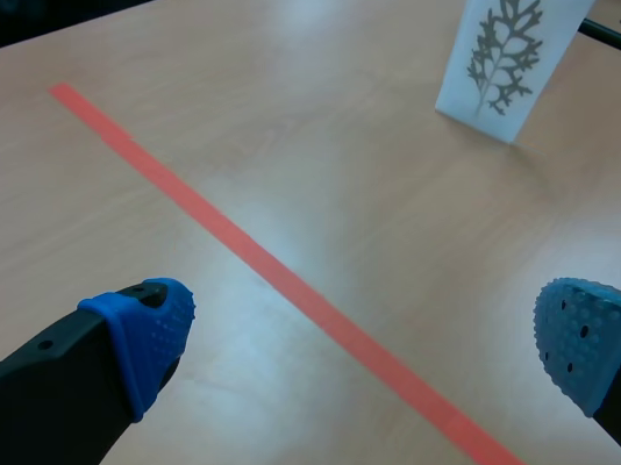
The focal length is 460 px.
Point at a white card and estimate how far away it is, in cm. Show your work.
Location: (513, 62)
Edge pixels: (461, 21), (555, 69)
Size in pixels = sqrt((555 - 461)^2 + (69 - 21)^2) = 106 px
Real size ≈ 9.3 cm
Depth = focal length * real size / size in pixels = 460 * 9.3 / 106 = 40.4 cm
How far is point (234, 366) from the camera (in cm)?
29.1
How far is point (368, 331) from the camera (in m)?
0.314
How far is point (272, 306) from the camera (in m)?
0.318
